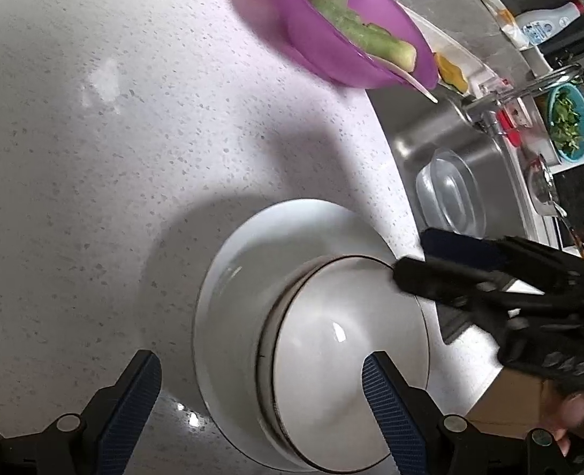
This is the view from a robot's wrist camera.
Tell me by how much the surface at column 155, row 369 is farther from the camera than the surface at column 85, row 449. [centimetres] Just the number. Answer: 4.5
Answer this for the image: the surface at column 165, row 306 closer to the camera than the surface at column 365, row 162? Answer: yes
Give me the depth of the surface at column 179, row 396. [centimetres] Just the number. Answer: 18.0
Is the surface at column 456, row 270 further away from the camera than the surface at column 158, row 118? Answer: no
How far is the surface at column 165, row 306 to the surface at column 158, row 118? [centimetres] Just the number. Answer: 14.3
